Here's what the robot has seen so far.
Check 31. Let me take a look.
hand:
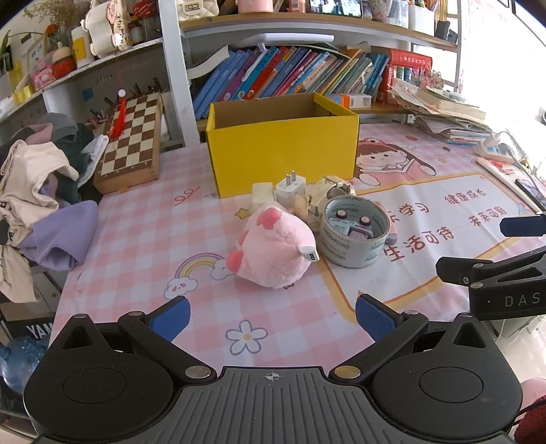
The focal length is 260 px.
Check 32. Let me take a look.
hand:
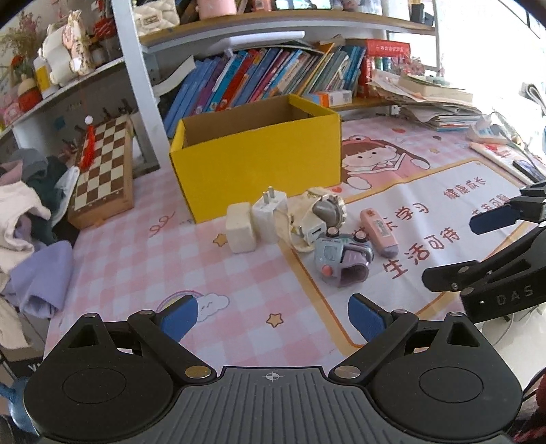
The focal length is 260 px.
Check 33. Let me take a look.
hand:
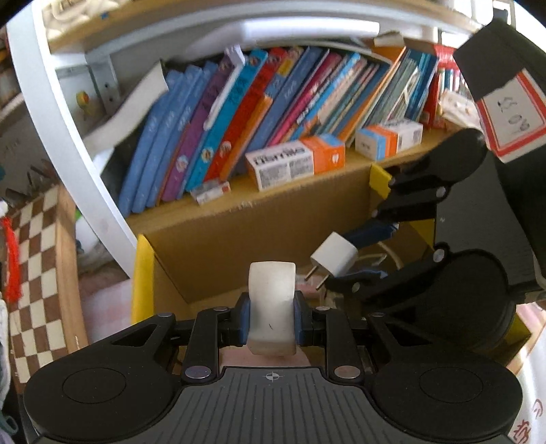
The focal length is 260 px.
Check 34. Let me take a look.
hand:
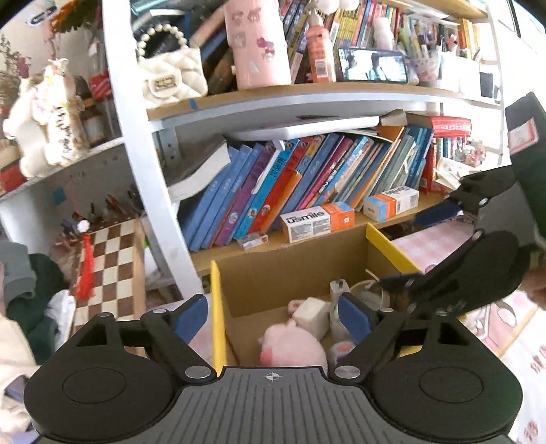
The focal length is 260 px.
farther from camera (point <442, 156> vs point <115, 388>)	Point <442, 156>.
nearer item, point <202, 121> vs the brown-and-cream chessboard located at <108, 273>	The brown-and-cream chessboard located at <108, 273>.
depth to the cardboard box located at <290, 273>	14.7 inches.
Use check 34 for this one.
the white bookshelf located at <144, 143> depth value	12.5 inches.
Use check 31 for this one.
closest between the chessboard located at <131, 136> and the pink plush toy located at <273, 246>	The pink plush toy.
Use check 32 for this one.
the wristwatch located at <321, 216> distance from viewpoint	11.8 inches.
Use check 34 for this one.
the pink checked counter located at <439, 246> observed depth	18.6 inches.
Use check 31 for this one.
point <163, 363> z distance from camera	2.4 inches.
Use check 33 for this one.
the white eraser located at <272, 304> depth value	5.2 inches.
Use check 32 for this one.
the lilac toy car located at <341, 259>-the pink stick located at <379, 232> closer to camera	The lilac toy car.
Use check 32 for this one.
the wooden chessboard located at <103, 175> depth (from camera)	16.8 inches.
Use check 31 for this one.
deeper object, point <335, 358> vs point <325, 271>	Point <325, 271>.
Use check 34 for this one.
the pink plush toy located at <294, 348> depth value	9.9 inches.
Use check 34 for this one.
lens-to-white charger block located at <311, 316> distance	12.3 inches.
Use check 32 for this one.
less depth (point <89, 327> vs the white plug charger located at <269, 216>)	Point <89, 327>.
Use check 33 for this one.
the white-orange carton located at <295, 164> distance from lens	13.9 inches.
